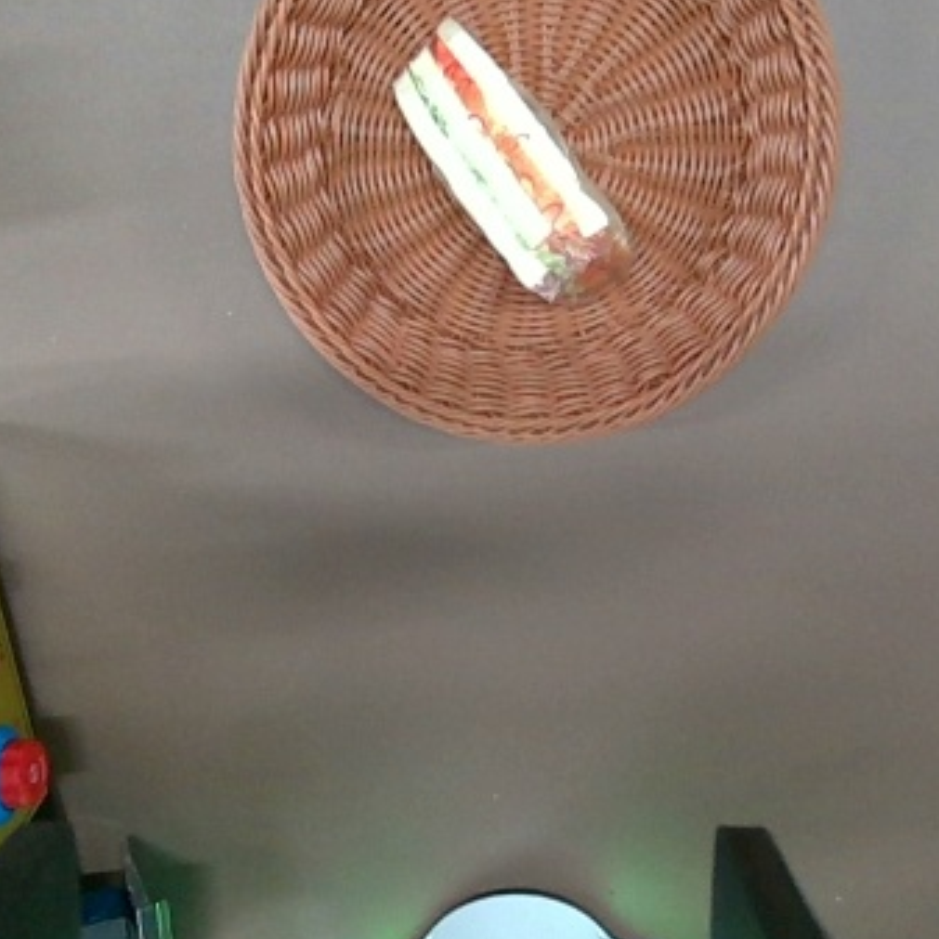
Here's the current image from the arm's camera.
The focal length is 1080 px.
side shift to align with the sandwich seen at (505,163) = Right 2.4 cm.
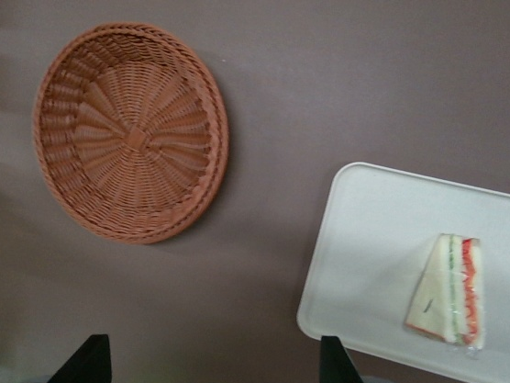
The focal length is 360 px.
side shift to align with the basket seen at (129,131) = Left 15.5 cm.
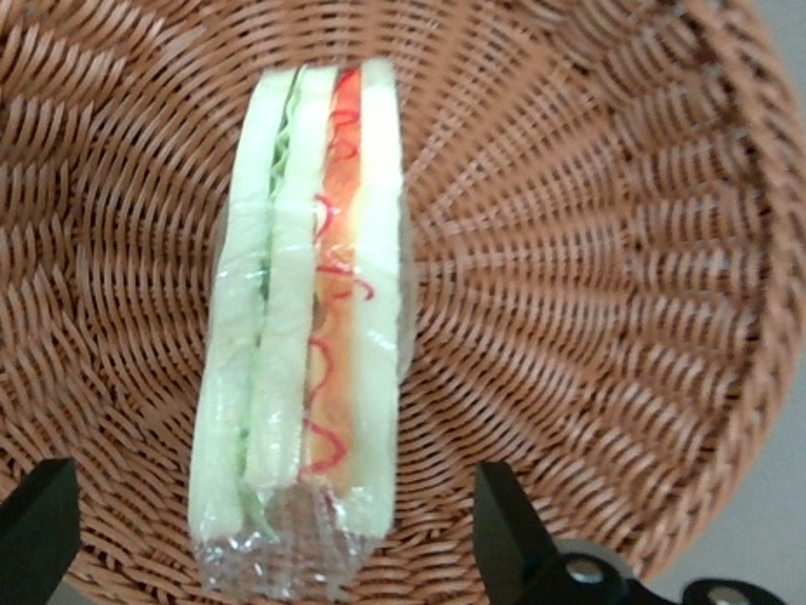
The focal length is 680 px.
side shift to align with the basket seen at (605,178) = Right 11.4 cm.
